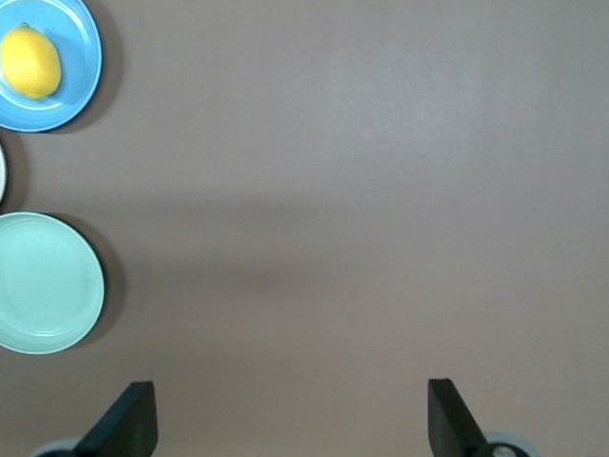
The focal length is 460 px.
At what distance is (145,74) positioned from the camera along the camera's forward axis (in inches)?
23.89

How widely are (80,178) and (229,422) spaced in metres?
0.41

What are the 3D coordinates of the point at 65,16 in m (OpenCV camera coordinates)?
(-0.305, -0.271, 0.591)

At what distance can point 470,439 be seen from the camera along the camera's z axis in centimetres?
11.4

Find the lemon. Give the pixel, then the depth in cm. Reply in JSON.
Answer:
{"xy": [28, 61], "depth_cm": 54.7}

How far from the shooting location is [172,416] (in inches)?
27.26

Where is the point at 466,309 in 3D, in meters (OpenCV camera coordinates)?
(0.226, 0.113, 0.640)

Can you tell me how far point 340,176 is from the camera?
0.62 meters

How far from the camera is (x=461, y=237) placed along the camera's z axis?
62.2 cm

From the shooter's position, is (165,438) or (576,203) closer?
(576,203)

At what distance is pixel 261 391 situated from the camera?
2.225 feet

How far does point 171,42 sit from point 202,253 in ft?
0.92

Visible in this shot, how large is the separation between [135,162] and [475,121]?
0.46 meters

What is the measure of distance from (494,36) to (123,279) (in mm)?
594

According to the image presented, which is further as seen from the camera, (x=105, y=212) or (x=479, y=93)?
(x=105, y=212)

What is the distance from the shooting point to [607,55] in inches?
22.43

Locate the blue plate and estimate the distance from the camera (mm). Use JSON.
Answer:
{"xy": [72, 84], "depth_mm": 607}

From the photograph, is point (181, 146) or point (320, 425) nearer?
point (181, 146)

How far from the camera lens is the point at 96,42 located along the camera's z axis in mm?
585
